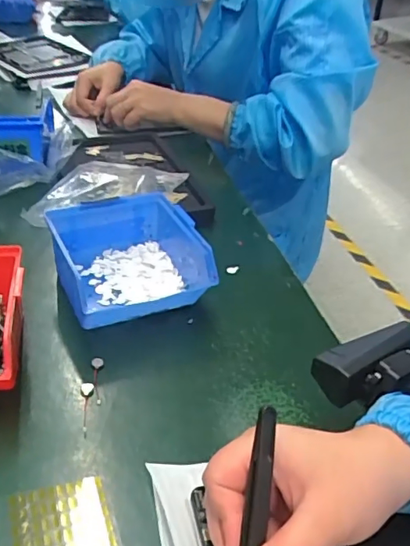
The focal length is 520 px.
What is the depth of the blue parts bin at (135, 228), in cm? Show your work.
Edge pixels: (59, 284), (211, 247)
Real size ~ 14.6 cm
Size in pixels = sqrt((211 - 59)**2 + (284 - 247)**2) = 156 px
Distance from the camera = focal length * real size / size in pixels = 520 * 14.6 / 156 = 48.7 cm
